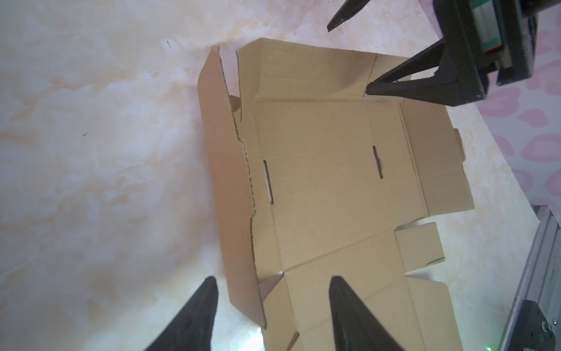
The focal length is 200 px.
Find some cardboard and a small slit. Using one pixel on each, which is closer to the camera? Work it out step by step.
Cardboard: pixel (332, 166), depth ≈ 21.5 cm
Small slit: pixel (266, 170), depth ≈ 18.6 cm
Depths: 18.6 < 21.5
Answer: small slit
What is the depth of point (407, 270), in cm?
23.0
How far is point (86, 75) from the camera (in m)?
0.151
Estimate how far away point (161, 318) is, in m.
0.139
